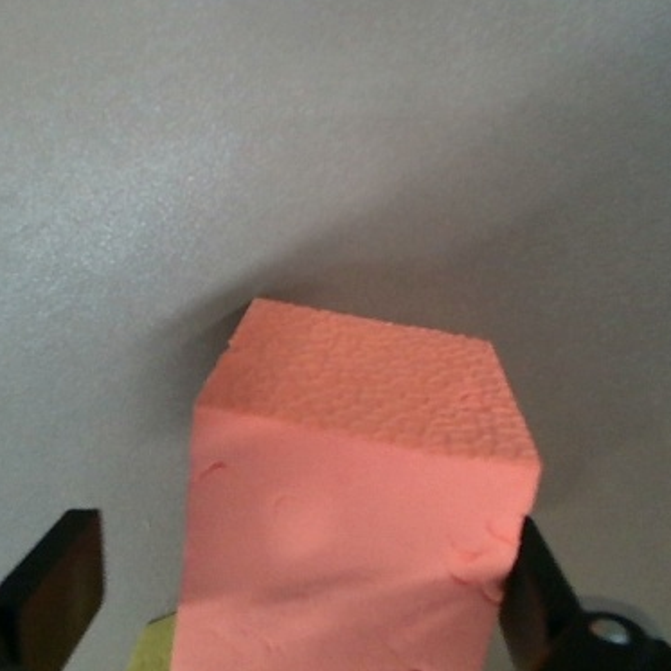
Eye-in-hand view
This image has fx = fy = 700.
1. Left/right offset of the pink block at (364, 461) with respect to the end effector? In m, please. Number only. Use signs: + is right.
0.014
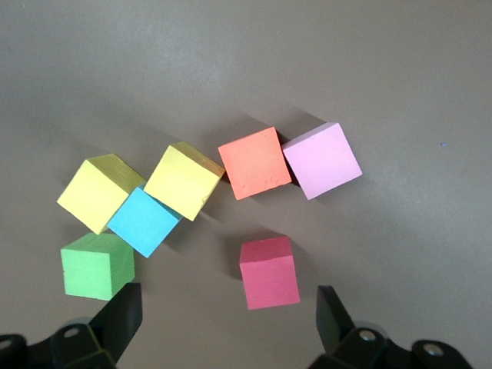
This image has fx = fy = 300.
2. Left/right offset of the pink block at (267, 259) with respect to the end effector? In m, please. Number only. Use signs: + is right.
0.031
